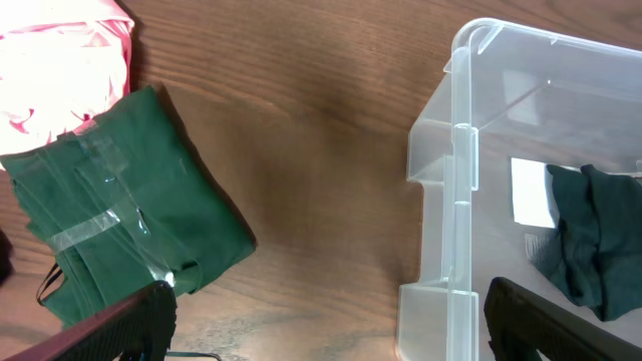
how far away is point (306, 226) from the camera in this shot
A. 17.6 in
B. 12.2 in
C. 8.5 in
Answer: B
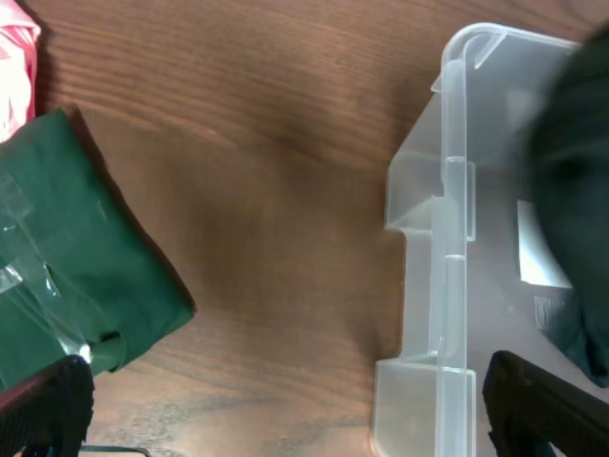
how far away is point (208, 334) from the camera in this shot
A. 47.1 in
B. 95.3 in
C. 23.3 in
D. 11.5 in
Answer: D
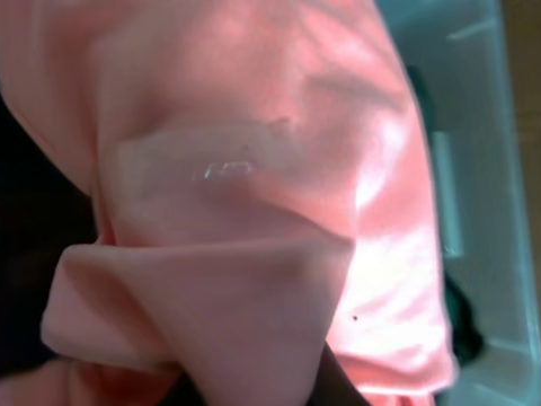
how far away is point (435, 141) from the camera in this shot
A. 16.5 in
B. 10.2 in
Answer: B
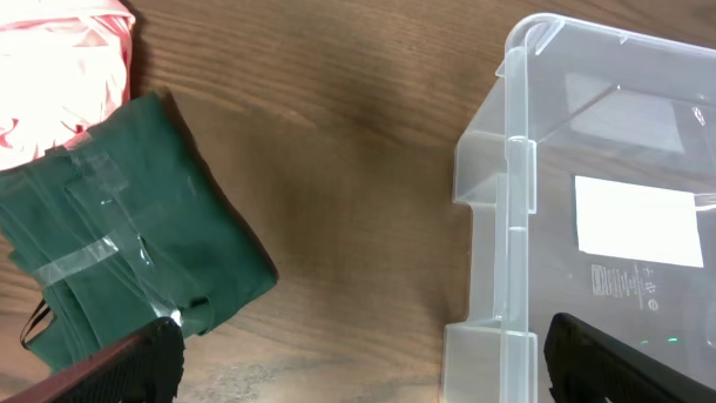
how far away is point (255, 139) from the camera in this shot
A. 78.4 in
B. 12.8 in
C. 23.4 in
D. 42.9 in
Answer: B
